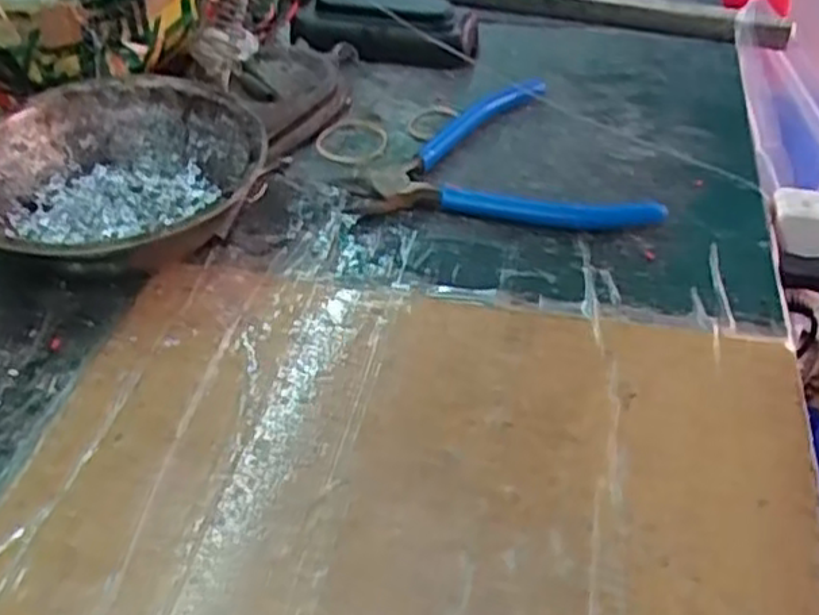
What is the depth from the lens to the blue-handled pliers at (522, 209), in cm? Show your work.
Opposite edges: (368, 185), (666, 208)
True size across the line of sight ≈ 15.0 cm
Apparent size = sqrt((666 - 368)^2 + (208 - 185)^2) = 299 px
Focal length ≈ 870 px
Distance from the camera = focal length * true size / apparent size = 870 * 15.0 / 299 = 43.6 cm
